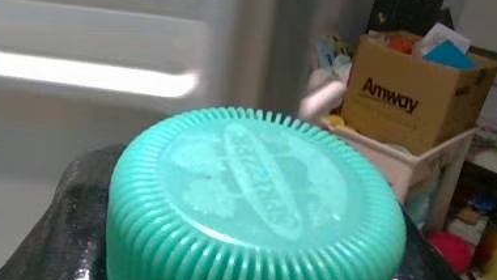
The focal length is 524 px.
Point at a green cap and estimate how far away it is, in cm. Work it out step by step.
Pixel: (257, 233)
Opposite edges: (107, 253), (402, 253)
Size in the image = 402 - 107 = 295 px
Physical size ≈ 3.5 cm
Distance = focal length × physical size / size in the image = 524 × 3.5 / 295 = 6.2 cm
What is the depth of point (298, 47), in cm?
26.7
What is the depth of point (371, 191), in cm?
6.6
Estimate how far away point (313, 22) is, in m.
0.272
